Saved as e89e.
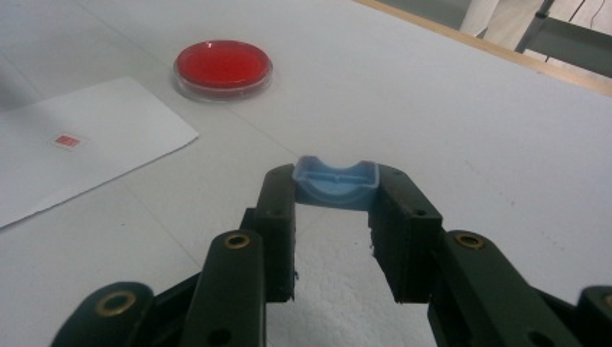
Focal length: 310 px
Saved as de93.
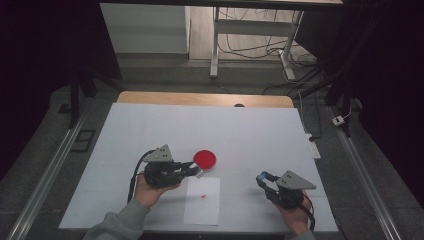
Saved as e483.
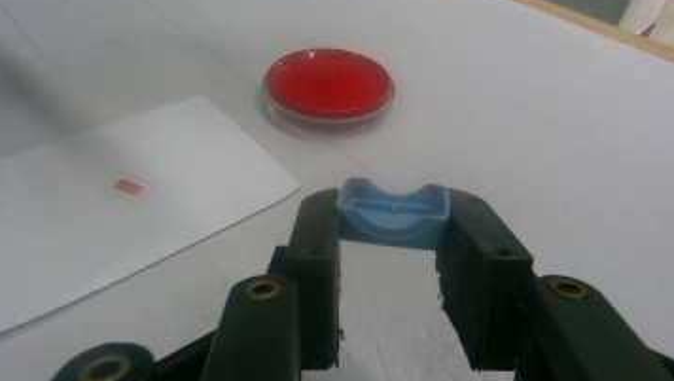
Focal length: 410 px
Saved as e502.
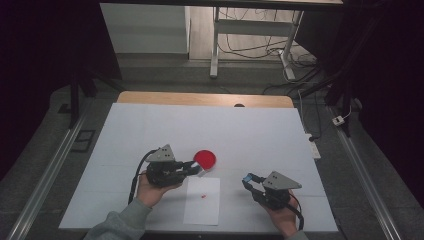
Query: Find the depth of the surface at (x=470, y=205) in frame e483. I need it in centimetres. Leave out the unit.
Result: 8.5
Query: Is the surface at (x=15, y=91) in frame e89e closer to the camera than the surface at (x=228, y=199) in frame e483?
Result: No
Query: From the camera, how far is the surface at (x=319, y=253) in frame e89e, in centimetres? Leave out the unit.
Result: 16.2
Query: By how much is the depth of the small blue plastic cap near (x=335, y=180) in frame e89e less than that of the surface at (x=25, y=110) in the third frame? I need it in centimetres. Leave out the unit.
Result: 15.5
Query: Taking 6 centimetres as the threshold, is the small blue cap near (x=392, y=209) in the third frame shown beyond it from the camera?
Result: Yes
